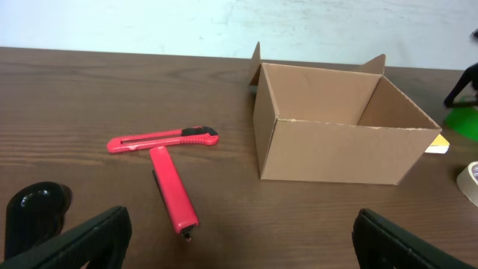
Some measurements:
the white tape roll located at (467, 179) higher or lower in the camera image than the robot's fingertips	Higher.
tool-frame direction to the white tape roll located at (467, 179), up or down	Down.
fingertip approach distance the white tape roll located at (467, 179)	19 cm.
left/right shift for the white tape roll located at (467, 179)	30 cm to the right.
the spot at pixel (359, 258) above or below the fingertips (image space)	Below.
